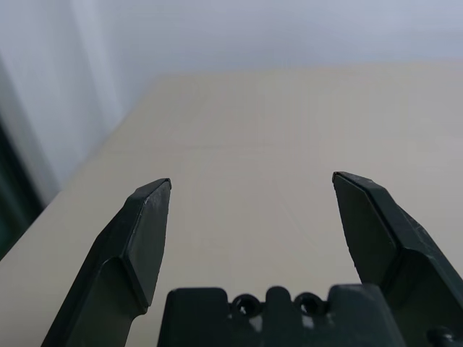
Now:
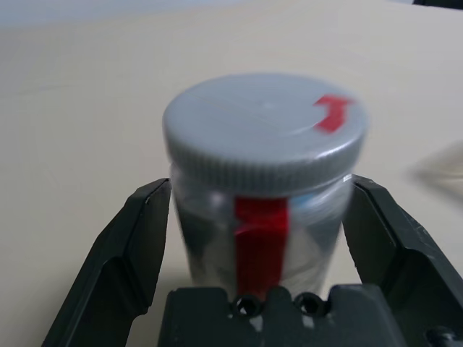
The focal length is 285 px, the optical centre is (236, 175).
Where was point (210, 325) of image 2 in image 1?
on the gripper
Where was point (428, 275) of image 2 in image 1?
on the gripper
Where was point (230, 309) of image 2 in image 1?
on the gripper
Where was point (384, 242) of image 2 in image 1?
on the gripper
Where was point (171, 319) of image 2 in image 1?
on the gripper
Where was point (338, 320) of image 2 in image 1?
on the gripper
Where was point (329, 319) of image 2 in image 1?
on the gripper
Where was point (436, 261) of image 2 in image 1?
on the gripper
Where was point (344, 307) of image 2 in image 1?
on the gripper
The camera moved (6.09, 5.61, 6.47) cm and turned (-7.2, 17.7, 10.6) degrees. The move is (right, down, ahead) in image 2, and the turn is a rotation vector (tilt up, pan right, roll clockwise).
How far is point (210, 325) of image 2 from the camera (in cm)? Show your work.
Match in image 1: it moves with the camera, so can't triangulate
Depth ≈ 5.7 cm
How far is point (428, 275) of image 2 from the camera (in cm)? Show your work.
Match in image 1: it moves with the camera, so can't triangulate
Depth ≈ 7.3 cm
